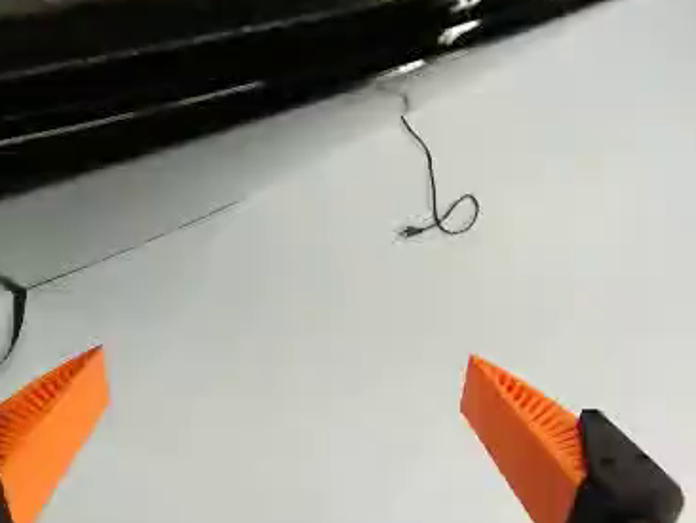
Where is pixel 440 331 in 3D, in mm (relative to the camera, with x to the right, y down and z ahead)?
(239, 189, 1265)

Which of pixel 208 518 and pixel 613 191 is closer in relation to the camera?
pixel 208 518

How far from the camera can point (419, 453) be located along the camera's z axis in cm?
119.9

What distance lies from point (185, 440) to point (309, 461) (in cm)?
29.5

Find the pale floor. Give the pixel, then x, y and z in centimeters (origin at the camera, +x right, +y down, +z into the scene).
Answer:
[288,493], at (-13.6, 51.5, 99.7)

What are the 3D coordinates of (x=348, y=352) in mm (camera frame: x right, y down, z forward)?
(-3, 221, 1108)

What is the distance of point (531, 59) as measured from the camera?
1538mm

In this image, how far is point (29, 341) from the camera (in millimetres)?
732

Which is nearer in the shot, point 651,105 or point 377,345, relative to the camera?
point 377,345

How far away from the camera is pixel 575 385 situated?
1.54m

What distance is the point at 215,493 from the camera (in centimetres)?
90.9

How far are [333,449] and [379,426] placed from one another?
0.14 metres

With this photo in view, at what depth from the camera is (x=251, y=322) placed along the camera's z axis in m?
0.98

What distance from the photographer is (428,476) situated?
1211mm

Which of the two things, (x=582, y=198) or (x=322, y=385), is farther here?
(x=582, y=198)

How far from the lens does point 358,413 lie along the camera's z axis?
111.1 cm

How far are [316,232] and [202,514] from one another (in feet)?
2.13

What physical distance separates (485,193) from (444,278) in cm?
30.0
